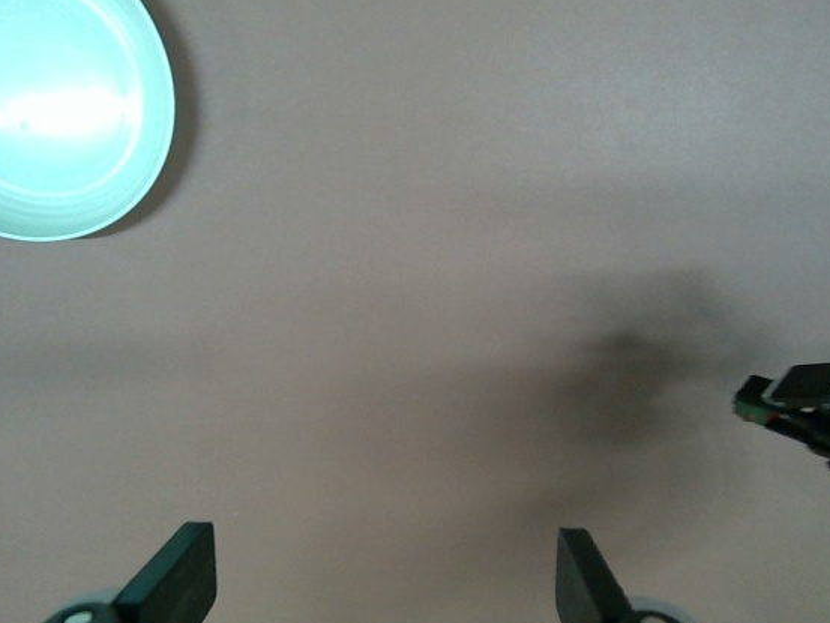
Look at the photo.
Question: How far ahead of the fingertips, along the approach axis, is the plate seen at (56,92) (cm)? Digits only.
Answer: 24.8

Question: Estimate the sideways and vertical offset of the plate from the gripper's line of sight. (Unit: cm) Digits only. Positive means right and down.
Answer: [-24.1, -21.0]

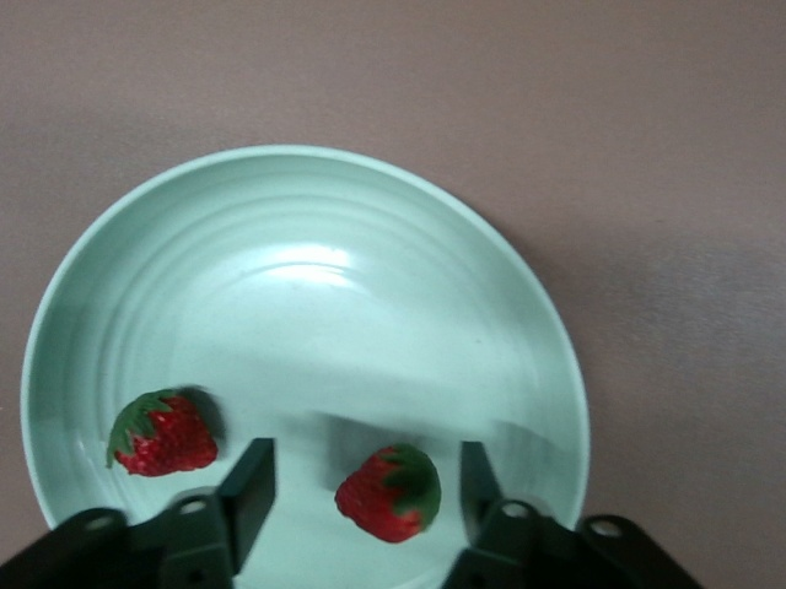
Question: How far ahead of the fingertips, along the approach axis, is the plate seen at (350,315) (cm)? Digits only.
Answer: 1.8

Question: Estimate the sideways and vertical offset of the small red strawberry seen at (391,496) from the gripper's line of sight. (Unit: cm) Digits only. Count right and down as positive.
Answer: [+0.8, +0.2]

